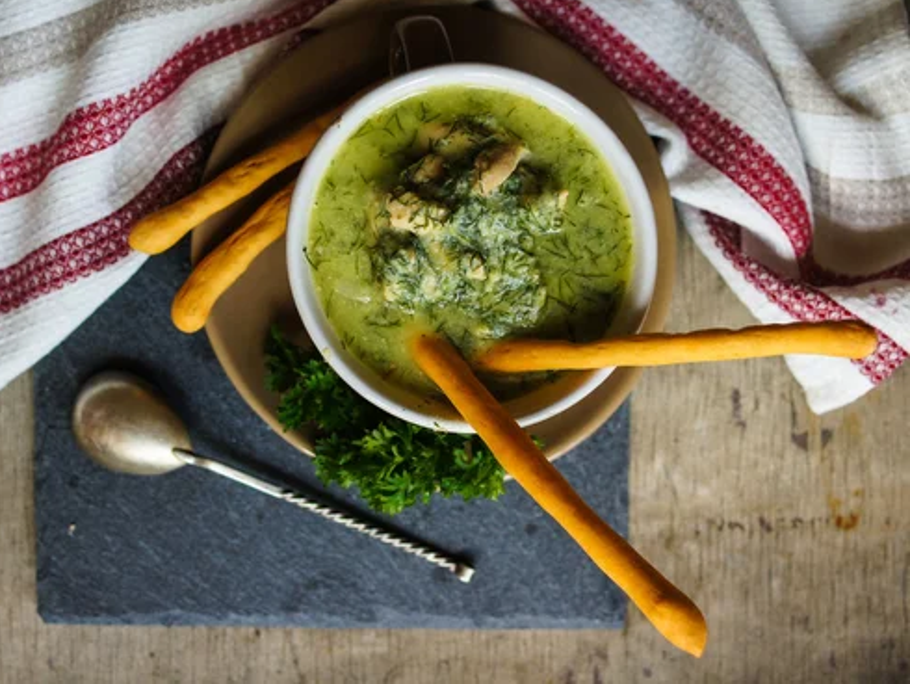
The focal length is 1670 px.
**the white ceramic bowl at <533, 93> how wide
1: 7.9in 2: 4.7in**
2

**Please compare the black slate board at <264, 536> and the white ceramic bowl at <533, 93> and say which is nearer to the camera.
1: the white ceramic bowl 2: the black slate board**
1

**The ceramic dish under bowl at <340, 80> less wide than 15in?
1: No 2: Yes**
2

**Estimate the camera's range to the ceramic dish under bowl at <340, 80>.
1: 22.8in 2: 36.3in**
1

